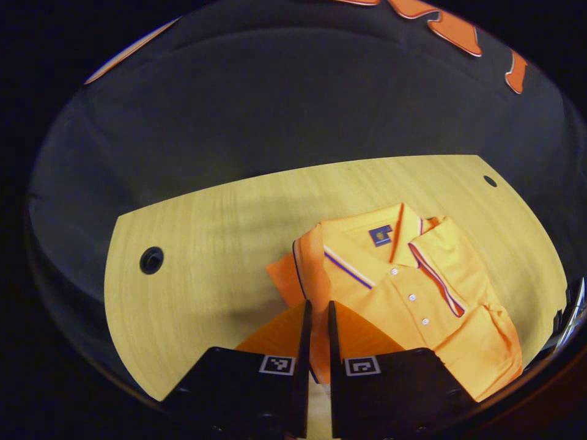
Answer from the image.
[request] What's the depth of the point at (x=378, y=256) in this frame? Answer in cm.
[reply] 25.7
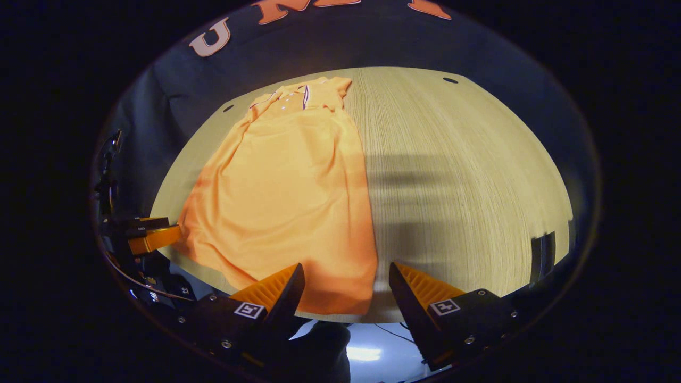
[request] What's the depth of the point at (x=226, y=284) in this frame? Answer in cm.
[reply] 14.1
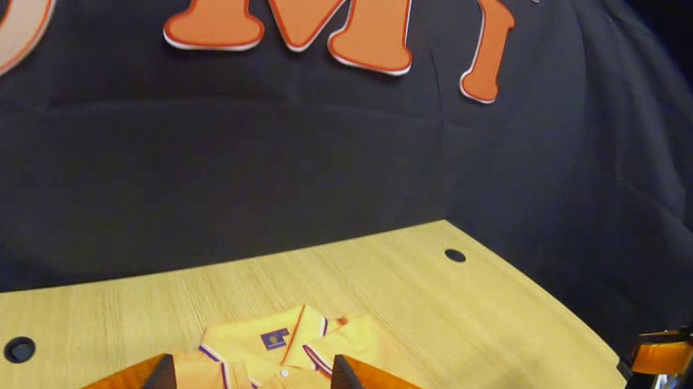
[request] What's the depth of the point at (x=267, y=89) in this frame? Answer in cm.
[reply] 41.1
